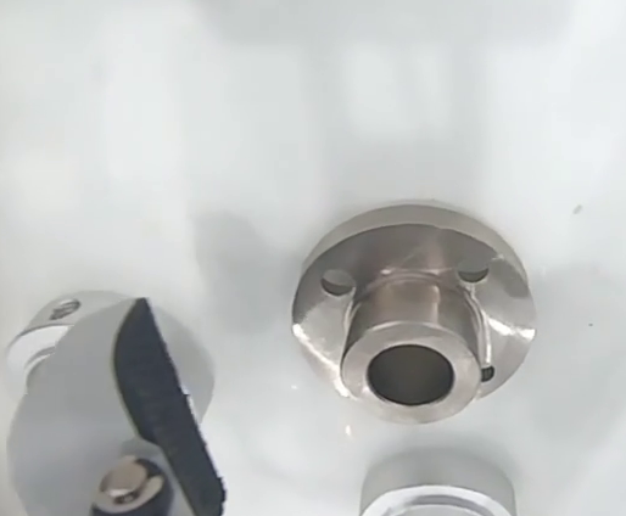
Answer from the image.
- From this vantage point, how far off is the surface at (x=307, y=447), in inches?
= 6.7
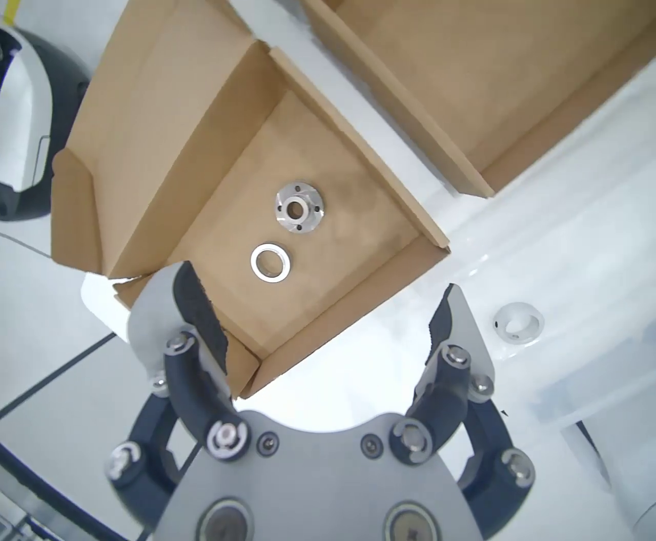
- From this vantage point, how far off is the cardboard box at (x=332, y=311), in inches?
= 11.8
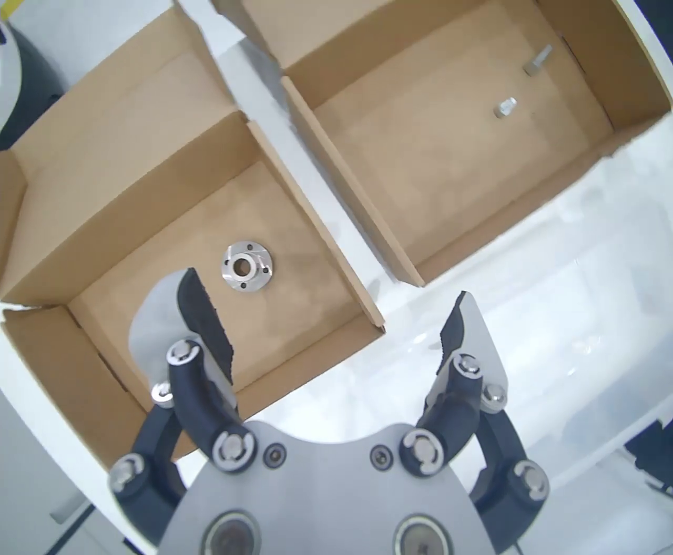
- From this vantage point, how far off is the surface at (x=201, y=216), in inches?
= 10.9
